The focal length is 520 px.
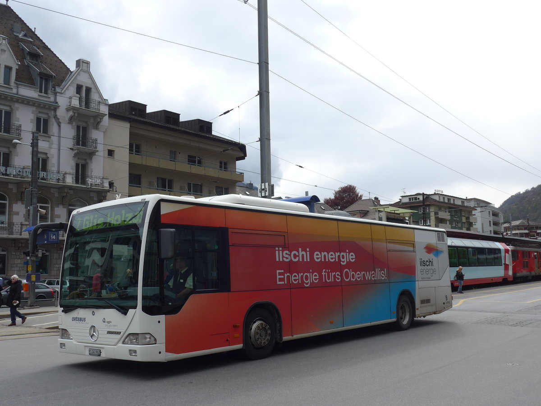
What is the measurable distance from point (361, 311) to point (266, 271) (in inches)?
143

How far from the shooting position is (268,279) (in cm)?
1016

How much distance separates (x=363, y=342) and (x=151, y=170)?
37.0 meters

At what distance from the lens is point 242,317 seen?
372 inches

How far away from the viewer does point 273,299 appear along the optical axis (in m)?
10.2

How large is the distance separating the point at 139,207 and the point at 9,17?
1688 inches

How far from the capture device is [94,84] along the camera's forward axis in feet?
142

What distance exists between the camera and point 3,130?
123ft

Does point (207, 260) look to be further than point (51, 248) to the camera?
No

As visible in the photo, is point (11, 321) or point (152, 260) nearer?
point (152, 260)

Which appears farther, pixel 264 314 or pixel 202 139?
pixel 202 139

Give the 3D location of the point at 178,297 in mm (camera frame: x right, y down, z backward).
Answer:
(-1487, 1524, -8391)

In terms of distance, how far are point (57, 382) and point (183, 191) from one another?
4148 cm

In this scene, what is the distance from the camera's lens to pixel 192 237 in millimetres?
8867

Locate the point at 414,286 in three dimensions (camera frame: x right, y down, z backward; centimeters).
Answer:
(417, 241, -1497)

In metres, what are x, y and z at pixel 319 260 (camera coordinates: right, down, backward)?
(1.10, 1.30, -11.60)

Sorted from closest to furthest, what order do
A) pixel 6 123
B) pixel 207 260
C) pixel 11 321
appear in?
pixel 207 260
pixel 11 321
pixel 6 123

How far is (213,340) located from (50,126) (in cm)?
3608

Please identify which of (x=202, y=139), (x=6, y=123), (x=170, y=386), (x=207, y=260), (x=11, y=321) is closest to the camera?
(x=170, y=386)

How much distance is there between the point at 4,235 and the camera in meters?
36.4

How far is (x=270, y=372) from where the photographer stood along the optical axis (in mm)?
8516

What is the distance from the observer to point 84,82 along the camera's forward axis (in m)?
42.6

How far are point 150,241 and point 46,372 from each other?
9.63ft
